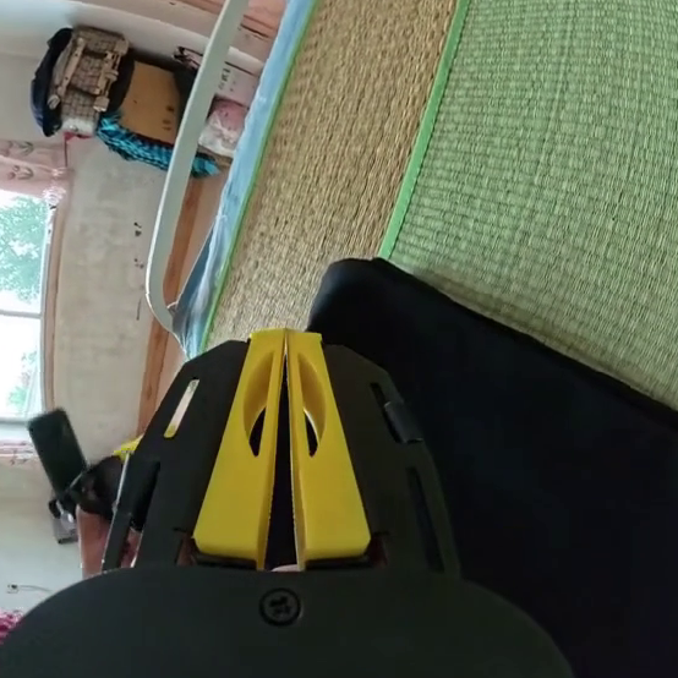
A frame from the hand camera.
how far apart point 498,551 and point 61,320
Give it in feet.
Approx. 13.7 ft
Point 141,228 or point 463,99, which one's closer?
Point 463,99
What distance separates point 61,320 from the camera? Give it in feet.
Approx. 9.8 ft
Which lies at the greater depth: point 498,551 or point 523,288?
Point 523,288
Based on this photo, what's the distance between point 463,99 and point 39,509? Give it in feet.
Approx. 18.6 ft
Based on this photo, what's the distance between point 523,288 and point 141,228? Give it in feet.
Approx. 12.0 ft
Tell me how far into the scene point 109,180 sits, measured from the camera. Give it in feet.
Approx. 8.5 ft
